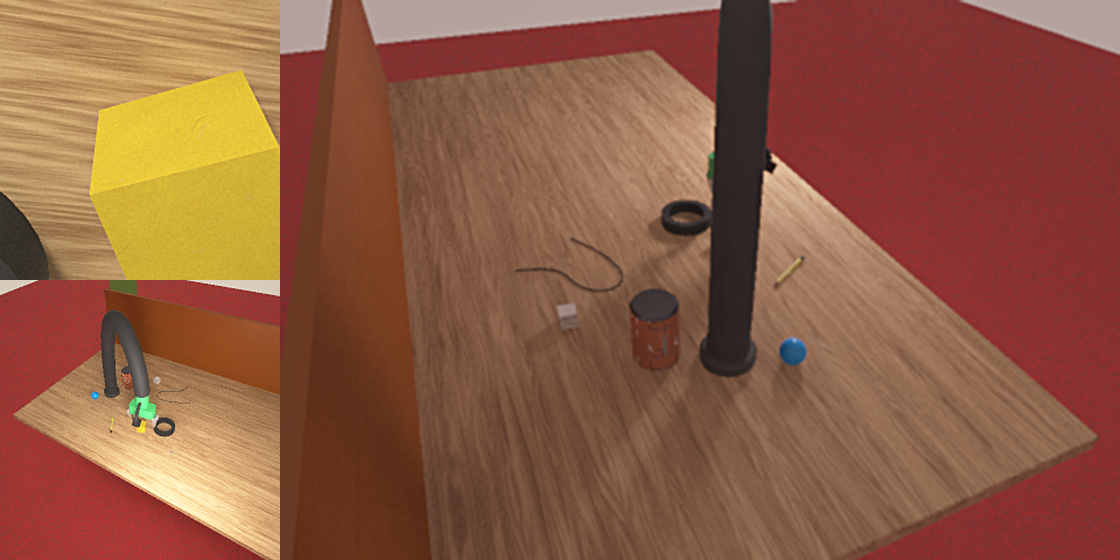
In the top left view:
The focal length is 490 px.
Let me know the depth of the surface at x=101, y=21. Tell me briefly.
12.7 centimeters.
Is the surface at x=13, y=221 farther from the camera than the cube seen at x=193, y=196, or is it the other way around? Answer in a sentence.
I think the surface at x=13, y=221.
What distance is there between the surface at x=101, y=21 and the cube seen at x=193, y=196? Tell me briefly.
Just about 5.2 centimeters.
distance camera the surface at x=259, y=261
Tell me briefly.
Somewhere near 11.5 centimeters.
